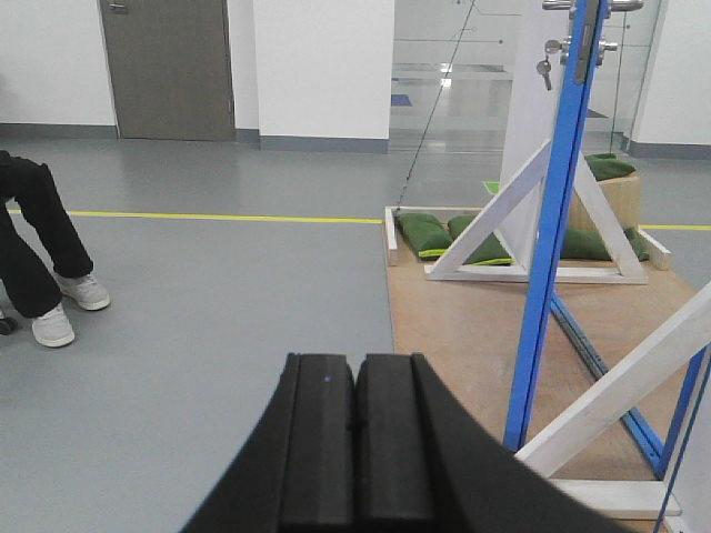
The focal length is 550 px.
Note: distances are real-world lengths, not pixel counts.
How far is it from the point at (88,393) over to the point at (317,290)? Roughly 87.9 cm.
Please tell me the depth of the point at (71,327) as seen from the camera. Roughly 181.6 cm.
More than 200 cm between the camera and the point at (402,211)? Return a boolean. True
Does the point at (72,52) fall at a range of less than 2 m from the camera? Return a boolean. False
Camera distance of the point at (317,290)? Roughly 214.8 cm.
